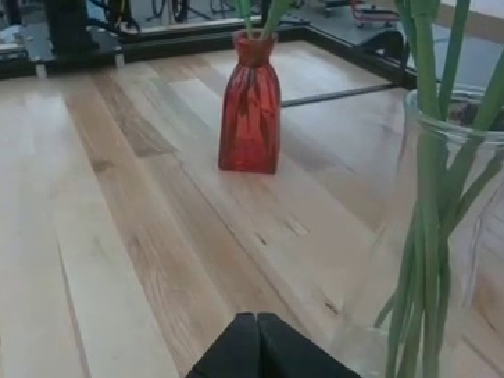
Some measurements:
- Not the length, the width: how wide is the red vase at (253, 96)?
- 46 mm
- Before I go further, how long is the red vase at (253, 96)?
- 106 mm
